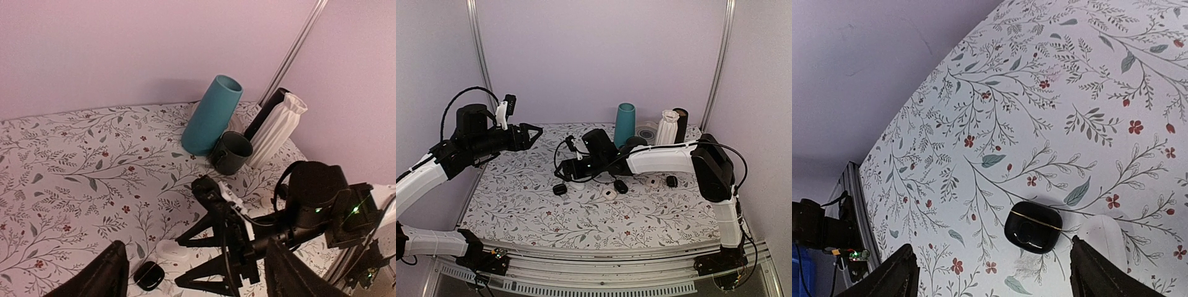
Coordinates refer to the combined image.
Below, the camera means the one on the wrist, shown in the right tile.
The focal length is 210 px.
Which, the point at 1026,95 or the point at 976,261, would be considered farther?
the point at 1026,95

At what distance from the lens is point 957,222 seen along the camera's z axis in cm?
24.4

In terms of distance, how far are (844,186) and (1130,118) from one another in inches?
24.25

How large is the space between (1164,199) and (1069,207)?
0.09 meters

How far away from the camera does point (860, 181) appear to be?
417mm

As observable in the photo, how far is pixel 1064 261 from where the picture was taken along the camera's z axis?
167 millimetres

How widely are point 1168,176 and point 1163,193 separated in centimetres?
1.7

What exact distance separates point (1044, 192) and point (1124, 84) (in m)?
0.15

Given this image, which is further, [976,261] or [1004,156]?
[1004,156]

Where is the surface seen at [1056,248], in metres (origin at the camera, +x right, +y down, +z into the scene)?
(0.062, 0.095, 0.176)

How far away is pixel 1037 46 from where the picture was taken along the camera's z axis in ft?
0.97

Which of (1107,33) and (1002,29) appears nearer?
(1107,33)

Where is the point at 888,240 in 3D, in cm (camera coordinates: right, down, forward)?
(-16.6, 15.3, 29.4)

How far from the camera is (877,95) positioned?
45.6 cm

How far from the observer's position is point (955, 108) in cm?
33.3

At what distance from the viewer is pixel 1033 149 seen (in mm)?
232

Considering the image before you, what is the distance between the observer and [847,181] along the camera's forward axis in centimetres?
46.2
